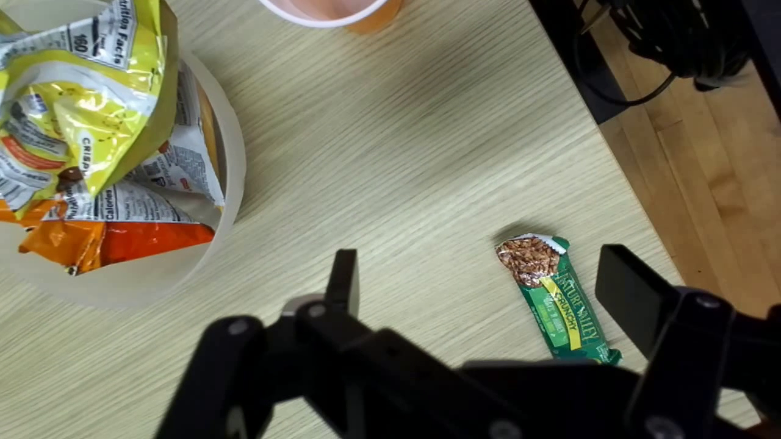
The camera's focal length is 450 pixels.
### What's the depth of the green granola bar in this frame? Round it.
33 cm

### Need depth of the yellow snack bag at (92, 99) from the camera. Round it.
24 cm

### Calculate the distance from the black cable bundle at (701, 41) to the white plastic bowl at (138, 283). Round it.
49 cm

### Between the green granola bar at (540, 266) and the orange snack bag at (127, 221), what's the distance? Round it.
29 cm

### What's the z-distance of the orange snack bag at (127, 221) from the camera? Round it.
29 cm

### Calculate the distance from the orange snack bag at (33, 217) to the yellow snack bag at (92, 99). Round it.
10 cm

